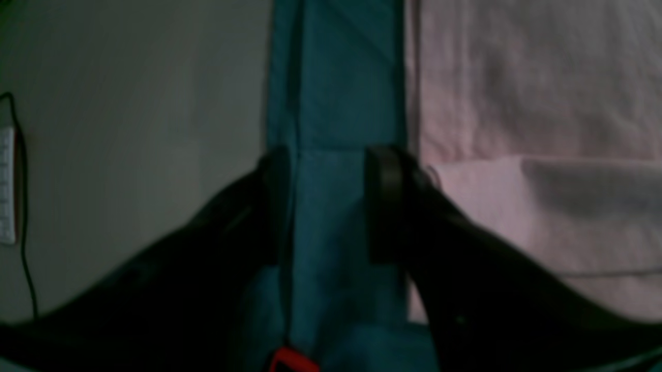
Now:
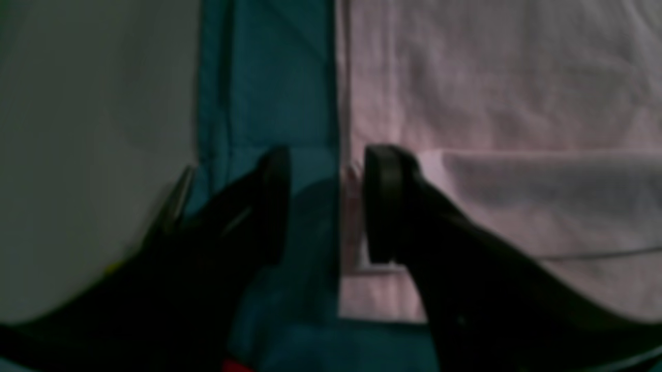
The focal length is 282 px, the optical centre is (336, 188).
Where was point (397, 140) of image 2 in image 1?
[468, 146]
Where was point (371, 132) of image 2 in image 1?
[442, 137]
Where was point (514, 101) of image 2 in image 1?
[604, 105]
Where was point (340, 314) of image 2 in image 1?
[410, 317]
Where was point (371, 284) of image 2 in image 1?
hidden
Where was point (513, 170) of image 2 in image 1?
[602, 179]
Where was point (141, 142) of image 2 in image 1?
[213, 144]
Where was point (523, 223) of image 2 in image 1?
[612, 236]
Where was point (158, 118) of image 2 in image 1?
[229, 121]
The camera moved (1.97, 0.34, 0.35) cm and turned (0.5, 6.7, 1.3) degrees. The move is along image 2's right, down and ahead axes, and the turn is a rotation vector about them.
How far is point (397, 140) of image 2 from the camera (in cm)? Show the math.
Match in image 1: (468, 146)
Lens distortion: small
Corrected for the turn = (468, 146) rotated by (-0.5, -6.7, -1.3) degrees = (429, 148)
Disparity in x = 429 - 397 = 32 px
Pixels from centre = 429 - 336 = 93 px
Depth = (focal length · move right - pixels from centre · move ahead) / disparity = (282 · 1.97 - 93 · 0.35) / 32 = (555.54 - 32.55) / 32 = 522.99 / 32 = 16.3 cm
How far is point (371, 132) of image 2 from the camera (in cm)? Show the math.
Match in image 1: (442, 137)
Lens distortion: small
Corrected for the turn = (442, 137) rotated by (-0.5, -6.7, -1.3) degrees = (405, 139)
Disparity in x = 405 - 371 = 34 px
Pixels from centre = 405 - 336 = 69 px
Depth = (focal length · move right - pixels from centre · move ahead) / disparity = (282 · 1.97 - 69 · 0.35) / 34 = (555.54 - 24.15) / 34 = 531.39 / 34 = 15.6 cm
